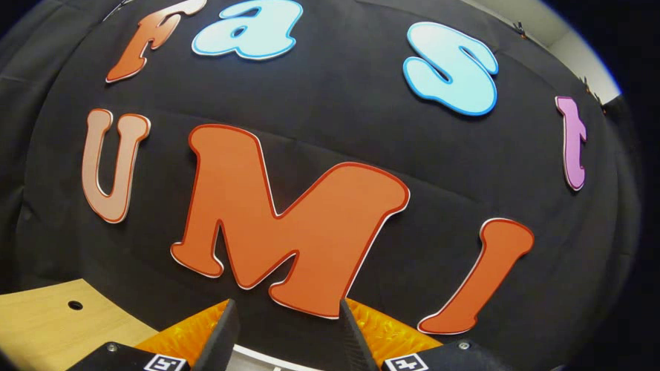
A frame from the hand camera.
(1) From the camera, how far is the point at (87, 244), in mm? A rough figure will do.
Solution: 381 millimeters.
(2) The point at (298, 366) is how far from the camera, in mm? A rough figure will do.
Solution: 366 millimeters.
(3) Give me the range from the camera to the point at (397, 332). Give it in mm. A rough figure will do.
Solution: 96 millimeters.
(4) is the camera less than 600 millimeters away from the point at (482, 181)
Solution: Yes.
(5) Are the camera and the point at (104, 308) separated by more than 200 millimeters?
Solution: Yes.
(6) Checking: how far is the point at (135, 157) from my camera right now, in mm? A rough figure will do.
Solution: 347 millimeters.
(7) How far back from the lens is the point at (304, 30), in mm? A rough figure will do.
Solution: 324 millimeters.
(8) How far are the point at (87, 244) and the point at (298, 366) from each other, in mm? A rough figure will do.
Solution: 683 millimeters.
